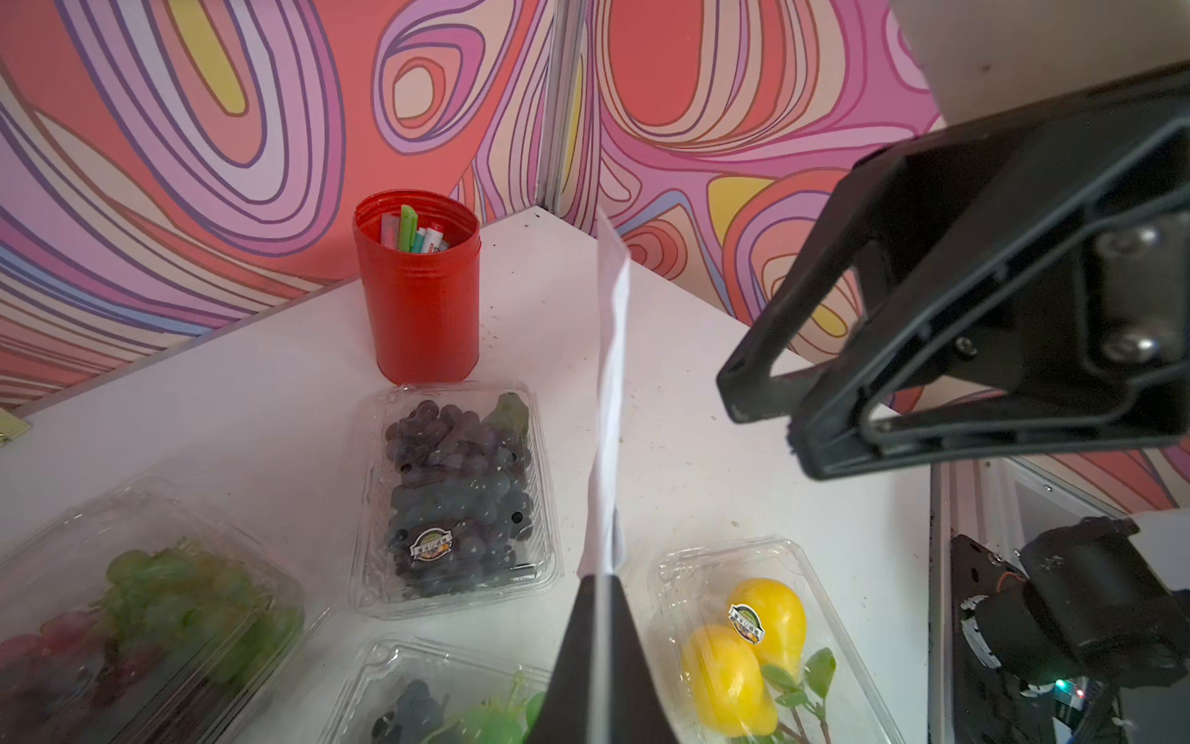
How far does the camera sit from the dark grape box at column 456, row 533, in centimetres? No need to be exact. 28 cm.
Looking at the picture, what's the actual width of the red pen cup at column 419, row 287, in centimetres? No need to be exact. 10 cm.
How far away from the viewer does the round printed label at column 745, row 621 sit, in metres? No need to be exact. 0.28 m.
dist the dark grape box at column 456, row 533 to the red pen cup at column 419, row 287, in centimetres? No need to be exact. 20 cm.
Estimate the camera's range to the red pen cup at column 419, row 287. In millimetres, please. 363 mm.
